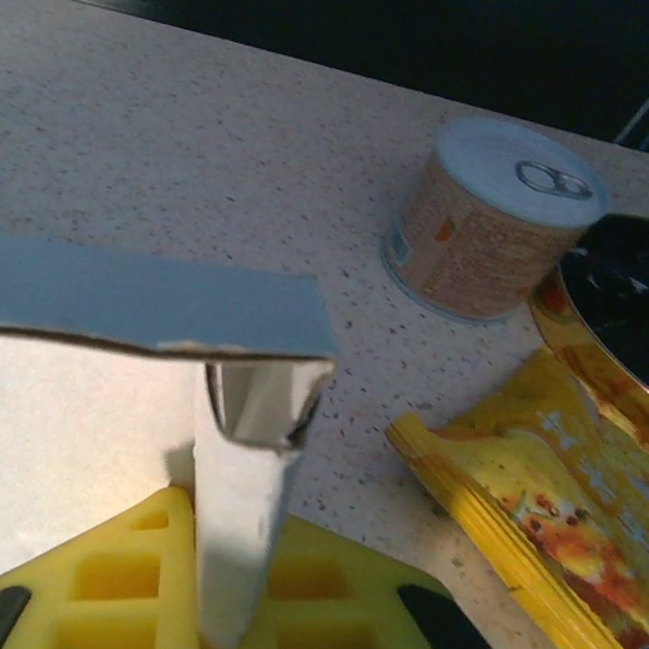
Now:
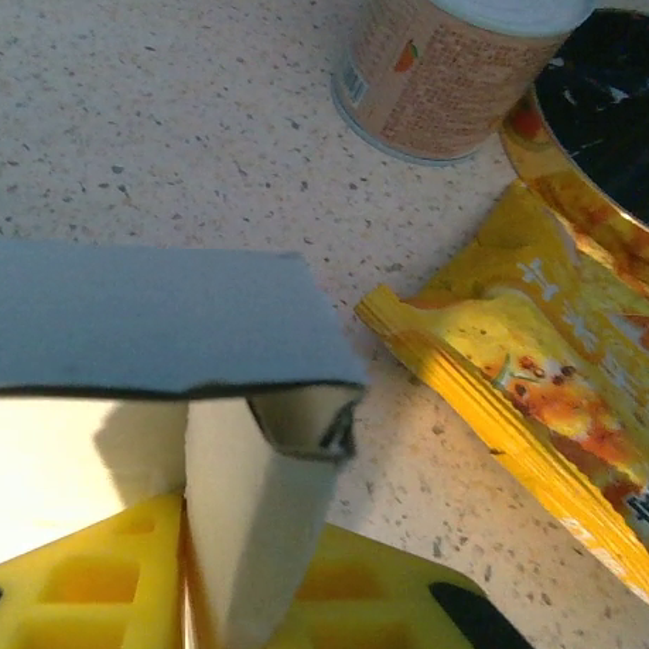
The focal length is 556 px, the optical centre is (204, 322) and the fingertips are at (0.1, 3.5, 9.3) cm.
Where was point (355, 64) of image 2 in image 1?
[402, 231]
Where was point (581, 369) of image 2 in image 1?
[595, 515]
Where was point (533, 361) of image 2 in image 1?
[548, 499]
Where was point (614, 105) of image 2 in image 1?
[635, 293]
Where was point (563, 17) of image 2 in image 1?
[580, 215]
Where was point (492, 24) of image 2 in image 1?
[518, 213]
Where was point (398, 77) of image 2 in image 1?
[437, 245]
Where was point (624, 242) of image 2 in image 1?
[646, 414]
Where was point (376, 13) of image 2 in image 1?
[422, 194]
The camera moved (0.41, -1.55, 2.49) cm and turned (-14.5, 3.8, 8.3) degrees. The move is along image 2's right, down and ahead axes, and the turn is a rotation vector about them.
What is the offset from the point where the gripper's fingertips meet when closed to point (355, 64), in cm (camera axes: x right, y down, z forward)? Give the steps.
Match in image 1: (402, 231)
Lens distortion: small, but there's too little parallax to triangulate reliably
Depth by eye ≈ 22.1 cm
Right of the camera ≈ 6.1 cm
Down from the camera ≈ -10.4 cm
From the fingertips = (right, down, depth) − fingertips = (6.1, -10.4, 22.1) − (0.1, 3.5, 9.3) = (6.0, -13.9, 12.8) cm
Between the fingers? no
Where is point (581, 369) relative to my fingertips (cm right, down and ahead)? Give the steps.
Match in image 1: (595, 515)
Lens distortion: small
Corrected for the turn = (595, 515) rotated by (14.5, -3.8, -8.3) degrees = (540, 313)
Disparity in y = 313 − 369 = -56 px
Pixels from centre = 313 − 322 = -9 px
Depth = (focal length × move down − pixels from centre × move ahead) ÷ disparity = (556 × (-1.55) − (-9) × 2.49) ÷ (-56) = (-861.8 − (-22.41)) ÷ (-56) = -839.39 ÷ (-56) = 15.0 cm
Right of the camera = (x − centre x) × depth ÷ focal length = (581 − 204) × 15.0 ÷ 556 = 10.2 cm
Down from the camera = (y − centre y) × depth ÷ focal length = (369 − 322) × 15.0 ÷ 556 = 1.3 cm
From the fingertips = (right, down, depth) − fingertips = (10.2, 1.3, 15.0) − (0.1, 3.5, 9.3) = (10.1, -2.2, 5.7) cm
Between the fingers? no
